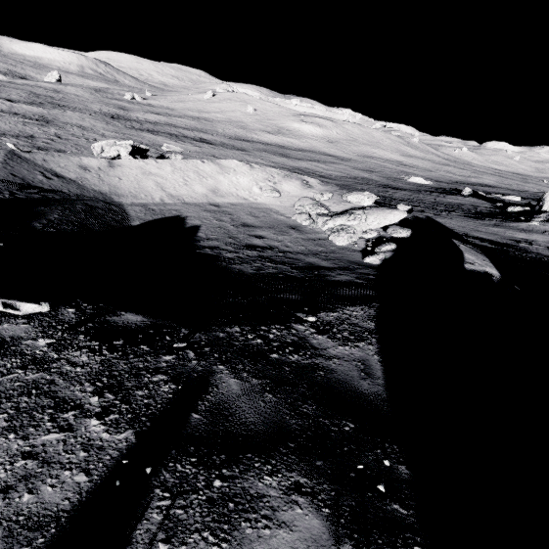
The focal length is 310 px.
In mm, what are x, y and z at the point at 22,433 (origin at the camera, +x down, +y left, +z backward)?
(1356, 2158, -2677)

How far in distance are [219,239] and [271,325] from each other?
564cm

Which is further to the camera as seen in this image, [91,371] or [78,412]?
[91,371]

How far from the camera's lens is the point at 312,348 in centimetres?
437

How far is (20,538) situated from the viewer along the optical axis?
1.98 meters

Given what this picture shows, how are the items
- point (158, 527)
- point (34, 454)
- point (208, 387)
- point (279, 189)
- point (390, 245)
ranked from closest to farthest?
point (158, 527) → point (34, 454) → point (208, 387) → point (390, 245) → point (279, 189)

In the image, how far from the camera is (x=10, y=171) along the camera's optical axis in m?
11.0

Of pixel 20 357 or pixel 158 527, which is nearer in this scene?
pixel 158 527

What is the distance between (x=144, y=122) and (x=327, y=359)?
84373mm

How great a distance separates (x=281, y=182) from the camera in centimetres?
1627

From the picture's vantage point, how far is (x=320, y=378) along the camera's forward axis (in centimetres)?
385

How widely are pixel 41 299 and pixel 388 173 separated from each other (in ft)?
254

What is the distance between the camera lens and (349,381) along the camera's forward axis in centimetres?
391

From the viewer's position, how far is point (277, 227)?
11674mm

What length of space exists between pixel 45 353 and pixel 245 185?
1341cm

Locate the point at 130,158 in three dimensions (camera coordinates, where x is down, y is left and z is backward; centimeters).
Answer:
(-561, 692, -1522)

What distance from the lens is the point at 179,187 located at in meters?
14.3

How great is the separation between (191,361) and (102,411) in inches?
40.5

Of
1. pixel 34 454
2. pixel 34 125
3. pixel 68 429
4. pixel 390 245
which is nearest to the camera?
pixel 34 454

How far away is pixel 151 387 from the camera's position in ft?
10.8

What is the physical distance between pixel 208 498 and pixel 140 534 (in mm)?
471

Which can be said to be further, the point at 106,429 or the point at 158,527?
the point at 106,429

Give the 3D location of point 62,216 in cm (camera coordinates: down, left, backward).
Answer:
(-160, 588, -874)
